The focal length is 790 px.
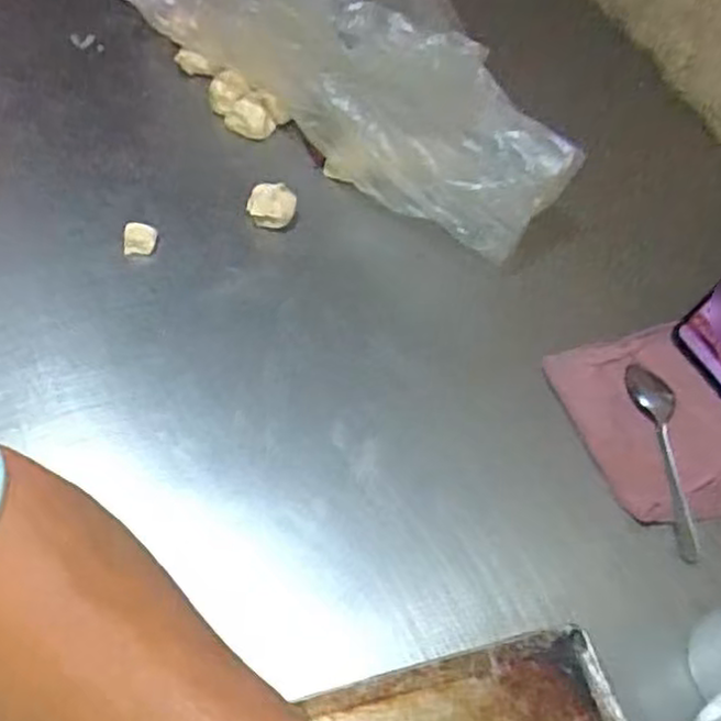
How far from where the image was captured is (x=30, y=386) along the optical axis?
61.9 centimetres

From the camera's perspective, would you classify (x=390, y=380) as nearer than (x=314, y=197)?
Yes

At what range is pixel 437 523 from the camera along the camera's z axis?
57.5 cm

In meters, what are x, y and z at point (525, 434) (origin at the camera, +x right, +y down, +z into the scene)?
(0.128, 0.058, 0.614)

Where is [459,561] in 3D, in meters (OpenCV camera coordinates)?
(0.071, 0.145, 0.560)

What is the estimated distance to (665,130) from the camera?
0.895 metres

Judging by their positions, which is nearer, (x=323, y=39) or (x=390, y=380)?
(x=390, y=380)

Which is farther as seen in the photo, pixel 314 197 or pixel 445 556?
pixel 314 197

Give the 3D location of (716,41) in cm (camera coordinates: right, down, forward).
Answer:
(36.1, -32.2, 85.2)

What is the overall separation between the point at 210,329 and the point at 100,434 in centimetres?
12.8

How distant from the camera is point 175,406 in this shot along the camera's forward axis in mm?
603

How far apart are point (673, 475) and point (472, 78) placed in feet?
1.274

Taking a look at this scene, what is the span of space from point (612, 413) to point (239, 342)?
30.4 cm

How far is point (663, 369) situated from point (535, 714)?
0.309 m

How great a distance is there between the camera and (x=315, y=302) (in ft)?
2.195

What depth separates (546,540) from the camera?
1.874 ft

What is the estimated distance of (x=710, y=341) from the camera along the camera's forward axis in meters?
0.660

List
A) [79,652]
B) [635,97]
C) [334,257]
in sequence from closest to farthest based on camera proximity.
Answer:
[79,652]
[334,257]
[635,97]

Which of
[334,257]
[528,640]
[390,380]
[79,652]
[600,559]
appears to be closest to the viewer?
[79,652]

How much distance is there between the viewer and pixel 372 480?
0.589 metres

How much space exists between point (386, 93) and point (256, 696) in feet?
1.992

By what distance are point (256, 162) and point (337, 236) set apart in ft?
0.412

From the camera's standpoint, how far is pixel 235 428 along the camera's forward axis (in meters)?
0.596
